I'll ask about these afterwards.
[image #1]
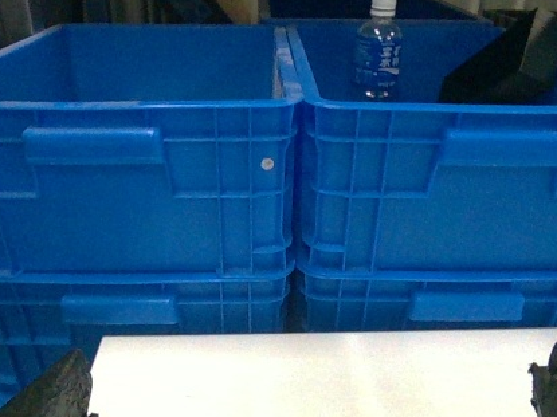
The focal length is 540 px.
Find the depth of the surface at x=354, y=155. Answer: It's 43.1 centimeters away.
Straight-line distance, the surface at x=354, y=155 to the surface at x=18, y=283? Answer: Around 30.7 centimeters, point to point.
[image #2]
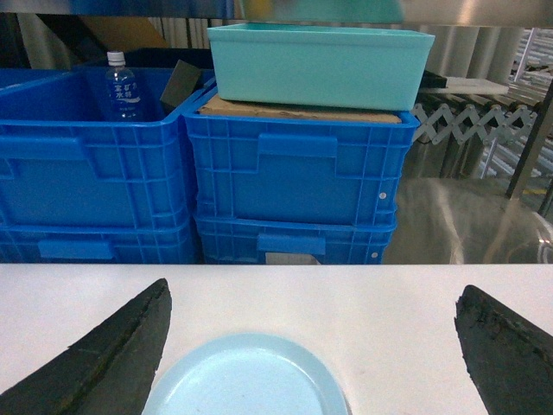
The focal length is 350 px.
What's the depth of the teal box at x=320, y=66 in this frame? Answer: Its depth is about 48.5 centimeters.
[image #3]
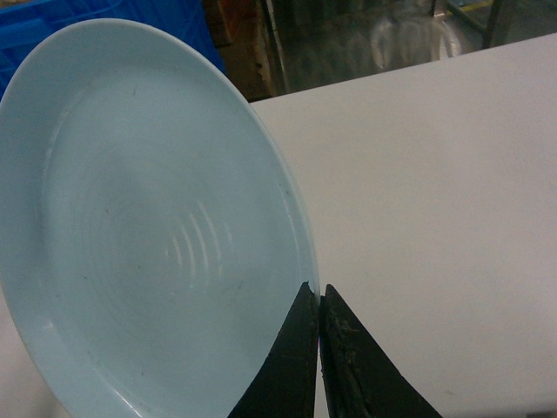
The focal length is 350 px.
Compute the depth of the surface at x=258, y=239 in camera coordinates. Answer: Depth: 12.0 centimeters.
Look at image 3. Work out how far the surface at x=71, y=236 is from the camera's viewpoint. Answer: Roughly 17.2 centimeters from the viewpoint.
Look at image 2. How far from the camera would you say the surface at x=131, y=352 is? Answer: It's about 7.7 centimeters away.
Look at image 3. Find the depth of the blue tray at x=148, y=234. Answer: About 14.4 centimeters from the camera.
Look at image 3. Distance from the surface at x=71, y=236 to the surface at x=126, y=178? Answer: I'd say 5.5 centimeters.
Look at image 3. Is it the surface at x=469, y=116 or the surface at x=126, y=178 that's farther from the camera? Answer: That's the surface at x=469, y=116.
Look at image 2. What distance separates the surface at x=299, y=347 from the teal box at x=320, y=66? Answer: Approximately 37.2 centimeters.
